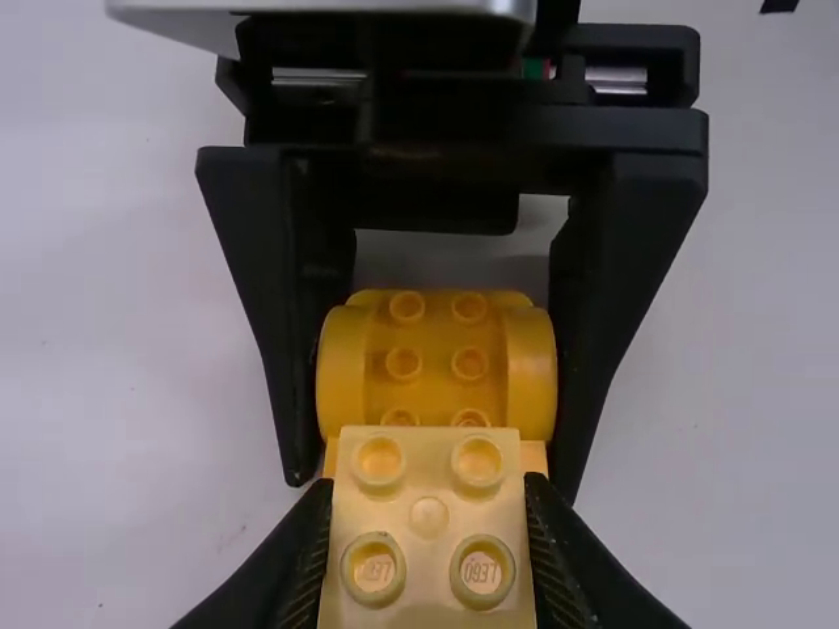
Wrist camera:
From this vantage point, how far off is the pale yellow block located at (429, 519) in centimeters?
8.6
